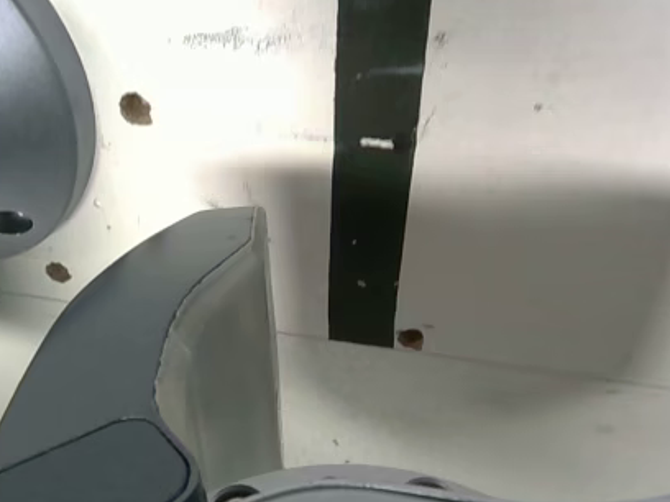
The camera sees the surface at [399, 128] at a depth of one hundred fifty-eight millimetres.
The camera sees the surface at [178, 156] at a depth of one hundred seventy millimetres.
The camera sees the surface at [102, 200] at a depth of one hundred eighty-two millimetres.
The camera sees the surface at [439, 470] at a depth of two hundred thirty-three millimetres.
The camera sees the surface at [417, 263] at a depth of one hundred eighty millimetres.
